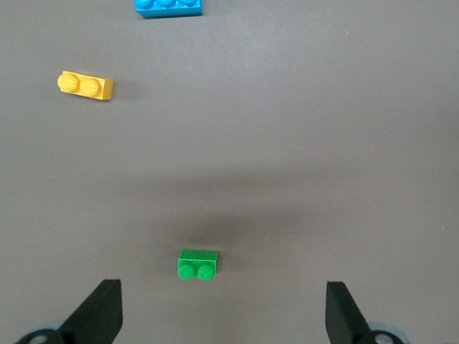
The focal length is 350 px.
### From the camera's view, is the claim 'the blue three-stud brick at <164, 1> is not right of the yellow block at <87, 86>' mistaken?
yes

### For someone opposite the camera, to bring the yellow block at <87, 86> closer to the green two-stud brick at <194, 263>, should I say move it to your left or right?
left

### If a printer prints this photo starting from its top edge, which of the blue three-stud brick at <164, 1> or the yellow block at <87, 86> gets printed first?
the blue three-stud brick

